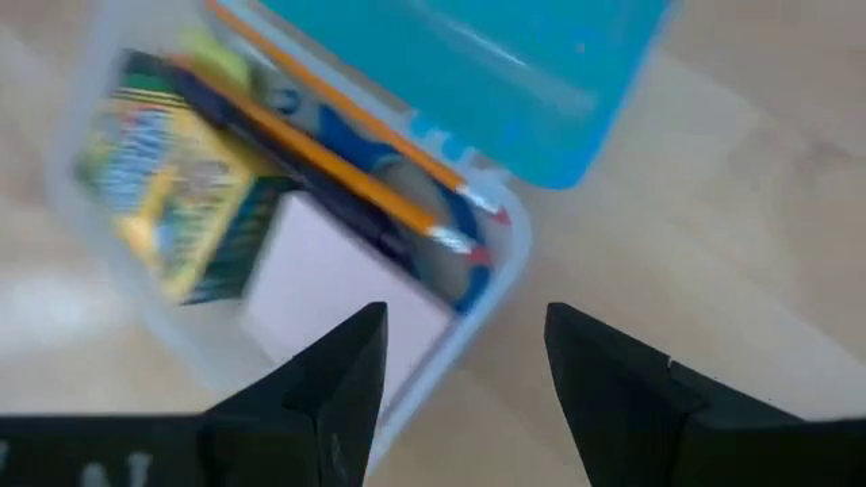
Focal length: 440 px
How far from the tips of my gripper is the yellow-green crayon box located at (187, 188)?
143mm
